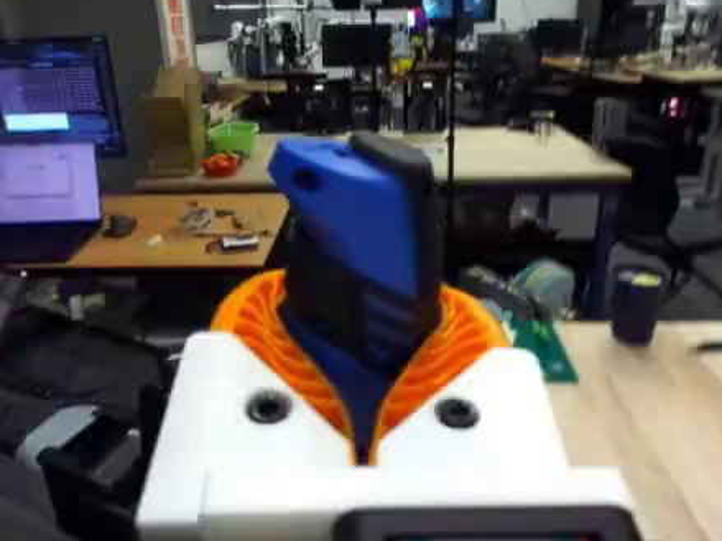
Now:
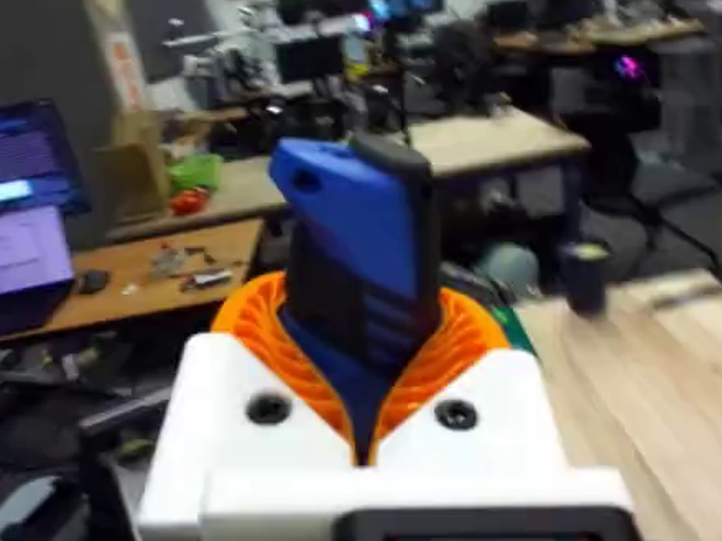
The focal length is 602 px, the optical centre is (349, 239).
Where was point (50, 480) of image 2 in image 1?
[90, 409]
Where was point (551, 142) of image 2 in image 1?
[591, 167]
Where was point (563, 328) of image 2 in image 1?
[605, 354]
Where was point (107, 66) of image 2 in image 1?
[160, 16]
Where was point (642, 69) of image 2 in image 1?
[687, 112]
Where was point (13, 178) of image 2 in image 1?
[55, 110]
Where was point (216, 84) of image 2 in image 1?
[259, 55]
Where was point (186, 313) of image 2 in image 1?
[209, 273]
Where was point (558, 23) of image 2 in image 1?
[609, 52]
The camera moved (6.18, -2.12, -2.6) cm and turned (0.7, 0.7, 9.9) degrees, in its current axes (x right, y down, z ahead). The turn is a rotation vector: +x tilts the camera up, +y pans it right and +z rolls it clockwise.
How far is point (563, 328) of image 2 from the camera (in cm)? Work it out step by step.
In image 1: (605, 354)
Lens distortion: small
With the camera's turn undone = (605, 354) rotated by (-0.7, -0.7, -9.9) degrees = (613, 316)
Parallax in x = 613 - 563 = 50 px
Pixels from centre = 613 - 349 = 264 px
Depth = (focal length * move right - pixels from centre * move ahead) / parallax = (602 * 6.18 - 264 * (-2.6)) / 50 = (3720.36 - (-686.4)) / 50 = 4406.76 / 50 = 88.1 cm
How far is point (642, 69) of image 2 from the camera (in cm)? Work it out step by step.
In image 1: (687, 112)
Lens distortion: small
With the camera's turn undone = (687, 112) rotated by (-0.7, -0.7, -9.9) degrees = (651, 65)
Parallax in x = 651 - 642 = 9 px, too small to triangulate
Depth ~ 420.7 cm
